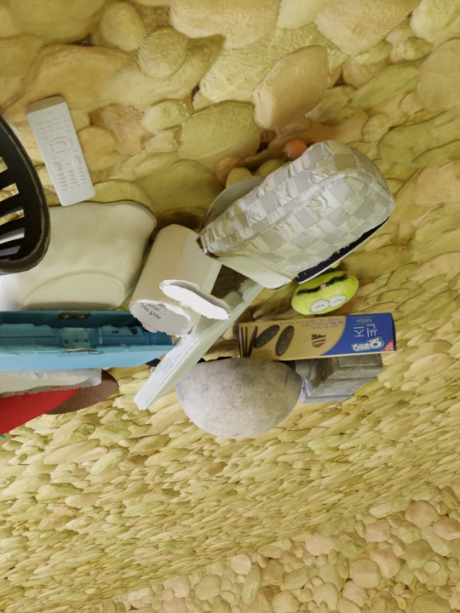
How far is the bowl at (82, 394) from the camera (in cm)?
107.9
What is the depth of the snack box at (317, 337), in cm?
105.9
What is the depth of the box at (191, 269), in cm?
78.4
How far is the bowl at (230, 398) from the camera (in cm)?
108.4
